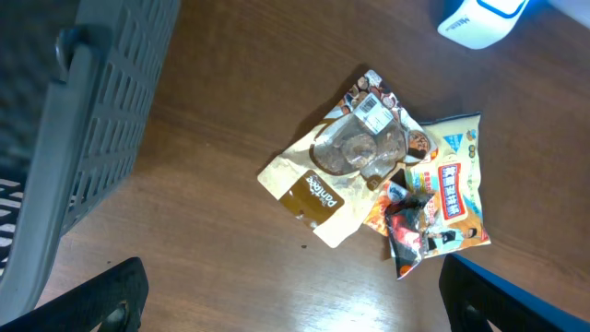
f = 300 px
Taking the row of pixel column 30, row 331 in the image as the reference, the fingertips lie above it.
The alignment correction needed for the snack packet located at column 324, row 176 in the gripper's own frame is 0.039 meters to the right and 0.124 meters down.
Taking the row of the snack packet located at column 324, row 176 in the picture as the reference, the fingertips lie below it.
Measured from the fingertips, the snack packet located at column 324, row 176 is 0.325 meters away.
